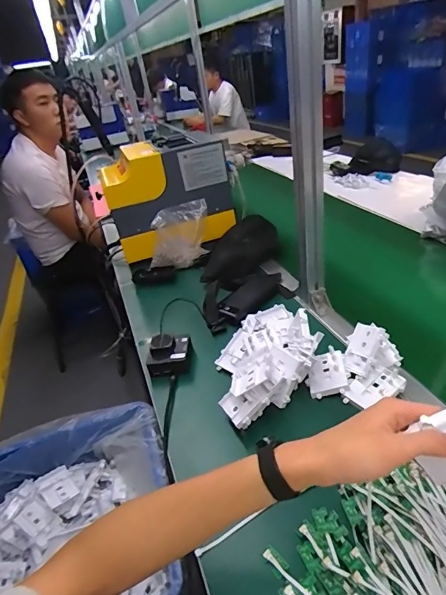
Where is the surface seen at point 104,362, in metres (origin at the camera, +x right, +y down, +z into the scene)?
(-0.438, 0.241, 1.473)

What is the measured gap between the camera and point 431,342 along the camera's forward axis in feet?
3.413

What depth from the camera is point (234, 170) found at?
1.062 metres

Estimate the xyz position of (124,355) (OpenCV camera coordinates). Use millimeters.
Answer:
(-354, 209, 1421)

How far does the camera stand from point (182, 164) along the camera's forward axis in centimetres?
96.4

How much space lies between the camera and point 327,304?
2.550 ft

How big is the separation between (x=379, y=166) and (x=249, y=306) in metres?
1.050

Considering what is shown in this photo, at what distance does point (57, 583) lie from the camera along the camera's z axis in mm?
340

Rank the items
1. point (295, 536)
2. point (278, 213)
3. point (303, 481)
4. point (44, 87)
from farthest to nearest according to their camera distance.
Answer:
point (278, 213) → point (44, 87) → point (295, 536) → point (303, 481)

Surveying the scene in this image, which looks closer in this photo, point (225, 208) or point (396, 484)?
point (396, 484)

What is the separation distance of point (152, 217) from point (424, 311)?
30.92 inches

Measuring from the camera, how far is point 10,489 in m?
0.819

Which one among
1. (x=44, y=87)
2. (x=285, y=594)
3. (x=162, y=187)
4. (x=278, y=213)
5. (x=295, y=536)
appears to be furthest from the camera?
(x=278, y=213)

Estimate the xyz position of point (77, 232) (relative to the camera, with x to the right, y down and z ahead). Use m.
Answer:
(-0.558, -0.253, 1.521)

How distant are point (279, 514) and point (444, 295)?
818 millimetres

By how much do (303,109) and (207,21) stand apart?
1.605 meters

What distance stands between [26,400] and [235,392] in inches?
62.44

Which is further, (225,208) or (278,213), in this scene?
(278,213)

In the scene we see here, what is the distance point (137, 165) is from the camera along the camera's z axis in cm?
95.1

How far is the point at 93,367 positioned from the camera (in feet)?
5.003

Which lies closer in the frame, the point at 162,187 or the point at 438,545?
the point at 438,545

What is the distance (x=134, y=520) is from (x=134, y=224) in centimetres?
77.8

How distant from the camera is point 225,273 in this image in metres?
0.900
